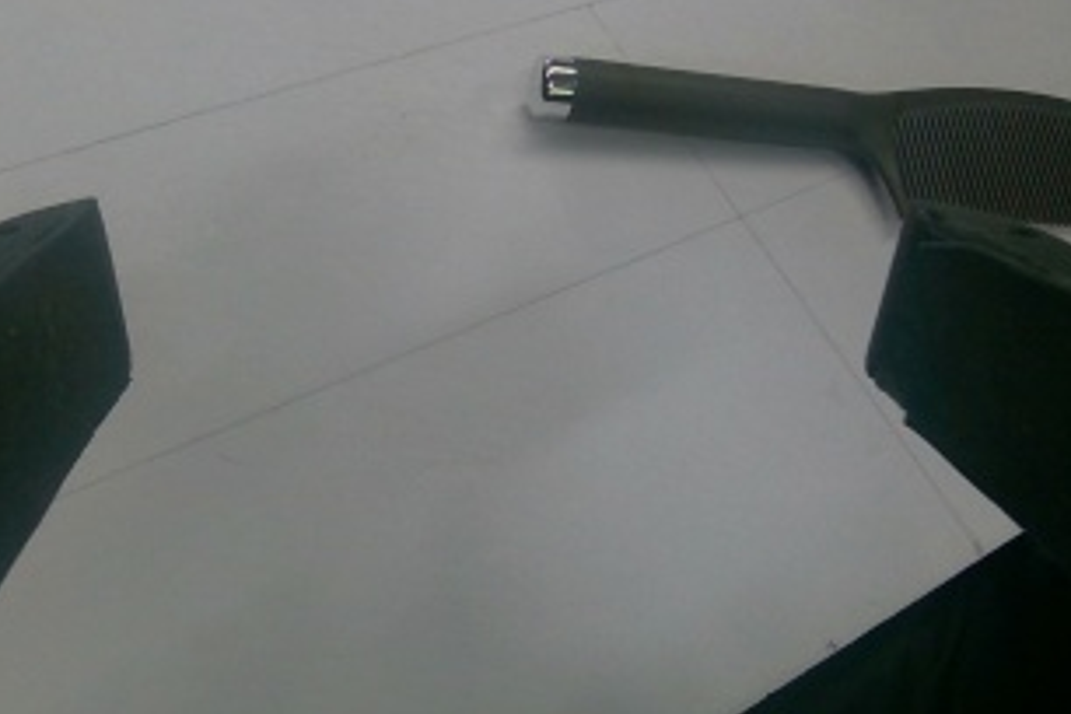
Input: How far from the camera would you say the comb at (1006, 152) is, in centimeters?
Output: 24.4 cm
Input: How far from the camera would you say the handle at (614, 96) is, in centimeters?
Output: 22.5 cm
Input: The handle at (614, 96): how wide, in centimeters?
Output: 1.8 cm
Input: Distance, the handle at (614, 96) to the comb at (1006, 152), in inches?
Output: 5.2 in
